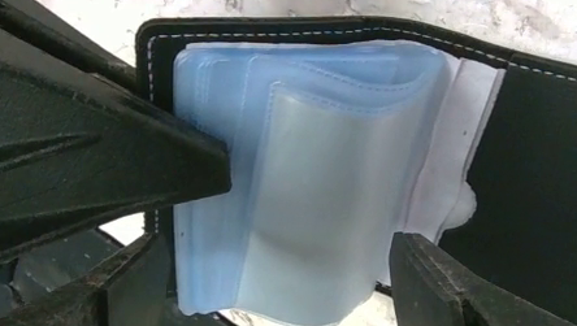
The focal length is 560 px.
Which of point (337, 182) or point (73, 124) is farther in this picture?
point (337, 182)

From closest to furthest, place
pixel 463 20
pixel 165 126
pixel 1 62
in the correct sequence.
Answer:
pixel 1 62, pixel 165 126, pixel 463 20

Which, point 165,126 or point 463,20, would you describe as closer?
point 165,126

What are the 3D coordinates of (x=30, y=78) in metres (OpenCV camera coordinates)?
(-0.055, -0.018, 0.122)

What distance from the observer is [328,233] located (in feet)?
0.53

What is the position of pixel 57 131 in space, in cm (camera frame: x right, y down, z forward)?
(-5.3, -0.7, 13.1)

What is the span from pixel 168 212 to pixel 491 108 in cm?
9.9

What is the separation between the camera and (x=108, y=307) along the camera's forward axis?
3.97 inches

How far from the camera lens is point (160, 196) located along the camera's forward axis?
0.15 m

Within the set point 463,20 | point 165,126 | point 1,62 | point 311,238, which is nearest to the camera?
point 1,62

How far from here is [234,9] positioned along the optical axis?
9.12 inches

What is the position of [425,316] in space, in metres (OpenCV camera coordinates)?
(0.027, 0.031, 0.111)

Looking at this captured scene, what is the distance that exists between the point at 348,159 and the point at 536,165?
0.192 ft

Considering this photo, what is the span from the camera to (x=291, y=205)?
0.520 feet

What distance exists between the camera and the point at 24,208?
0.14 meters

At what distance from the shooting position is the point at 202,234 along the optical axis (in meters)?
0.17

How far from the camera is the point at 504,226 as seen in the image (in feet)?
0.57

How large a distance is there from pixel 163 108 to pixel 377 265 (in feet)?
0.27

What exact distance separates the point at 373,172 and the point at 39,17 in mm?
92

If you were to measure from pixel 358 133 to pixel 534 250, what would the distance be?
0.248 ft

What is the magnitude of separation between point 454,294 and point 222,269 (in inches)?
3.67

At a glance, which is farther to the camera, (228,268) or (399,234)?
(228,268)

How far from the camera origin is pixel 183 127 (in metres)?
0.14
